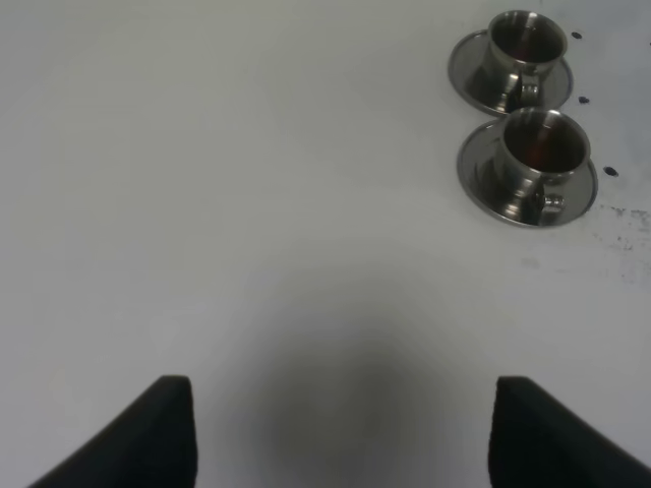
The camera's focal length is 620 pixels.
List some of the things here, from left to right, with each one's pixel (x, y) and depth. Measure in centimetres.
- metal saucer: [465, 74], 53.7 cm
- metal saucer: [475, 173], 48.2 cm
- metal cup: [524, 47], 50.7 cm
- metal cup: [539, 149], 45.9 cm

